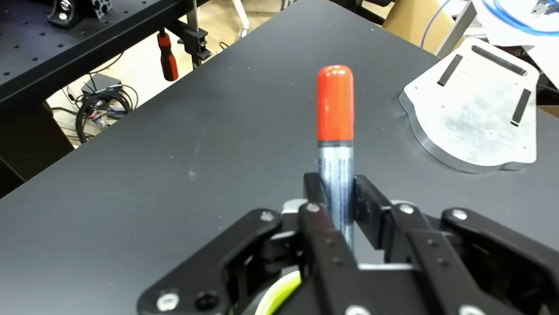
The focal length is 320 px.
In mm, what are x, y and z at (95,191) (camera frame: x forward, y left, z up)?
(336, 194, -34)

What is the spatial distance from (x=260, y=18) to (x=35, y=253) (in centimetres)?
190.1

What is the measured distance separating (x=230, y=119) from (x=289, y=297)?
1.138ft

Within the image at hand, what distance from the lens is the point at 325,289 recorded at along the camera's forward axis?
77mm

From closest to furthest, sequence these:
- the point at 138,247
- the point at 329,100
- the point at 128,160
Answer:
the point at 329,100 < the point at 138,247 < the point at 128,160

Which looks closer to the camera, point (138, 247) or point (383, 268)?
point (383, 268)

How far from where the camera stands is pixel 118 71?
147.0 cm

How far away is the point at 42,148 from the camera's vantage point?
45.7 cm

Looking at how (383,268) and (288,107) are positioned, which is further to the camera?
(288,107)

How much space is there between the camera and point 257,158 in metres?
0.39

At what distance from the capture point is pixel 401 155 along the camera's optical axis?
1.376 feet

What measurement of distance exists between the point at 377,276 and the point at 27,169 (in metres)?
0.53

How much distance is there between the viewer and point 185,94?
428mm

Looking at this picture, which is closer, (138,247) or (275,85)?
(138,247)

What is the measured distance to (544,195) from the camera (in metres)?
0.41

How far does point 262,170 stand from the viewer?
0.38m

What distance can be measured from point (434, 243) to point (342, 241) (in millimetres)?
28

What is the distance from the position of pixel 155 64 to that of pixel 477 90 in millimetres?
1412

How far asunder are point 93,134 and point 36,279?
1111 millimetres

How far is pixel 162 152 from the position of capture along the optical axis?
37.3cm

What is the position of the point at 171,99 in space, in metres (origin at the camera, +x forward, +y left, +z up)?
(0.420, 0.144, 0.079)

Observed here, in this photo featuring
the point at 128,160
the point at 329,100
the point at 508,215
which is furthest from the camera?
the point at 508,215

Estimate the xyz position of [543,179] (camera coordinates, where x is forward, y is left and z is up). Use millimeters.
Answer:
(427, -349, -27)
